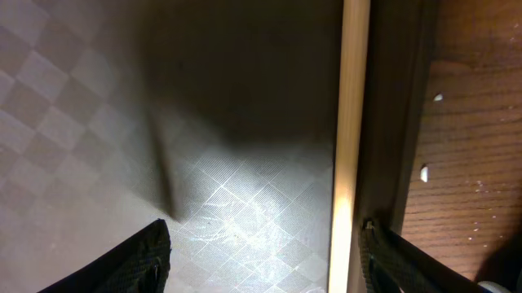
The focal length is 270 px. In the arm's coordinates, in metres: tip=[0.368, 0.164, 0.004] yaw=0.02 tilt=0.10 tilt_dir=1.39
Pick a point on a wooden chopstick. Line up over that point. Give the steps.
Wooden chopstick: pixel (350, 122)
Going straight down, the gripper lands at: (257, 220)
Gap right in the image ≈ 0.031 m
Gap up in the image ≈ 0.042 m
Image right, in the arm's axes = (cos(yaw), sin(yaw)) = (cos(0.02), sin(0.02)) = (1.000, 0.020)
Image up, in the arm's axes = (-sin(yaw), cos(yaw)) = (-0.020, 1.000)
Move = gap right × image right + gap up × image up = 0.031 × (1.000, 0.020) + 0.042 × (-0.020, 1.000) = (0.030, 0.043) m
New position = tip + move = (0.368, 0.164) + (0.030, 0.043) = (0.398, 0.207) m
Distance to move = √(0.030² + 0.043²) = 0.052 m
Lined up before the move (within 0.02 m)? 0.052 ≥ 0.02, so no
